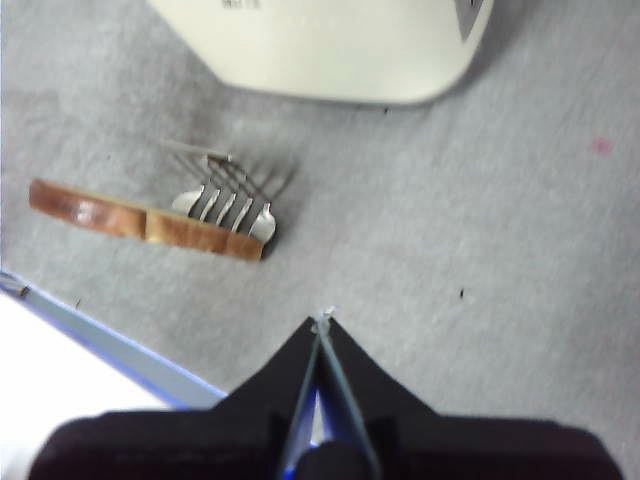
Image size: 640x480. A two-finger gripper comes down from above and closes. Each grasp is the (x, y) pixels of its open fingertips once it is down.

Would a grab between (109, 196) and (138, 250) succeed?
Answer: No

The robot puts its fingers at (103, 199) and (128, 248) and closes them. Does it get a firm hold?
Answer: No

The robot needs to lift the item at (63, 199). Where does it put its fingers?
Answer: [[107, 258], [122, 189]]

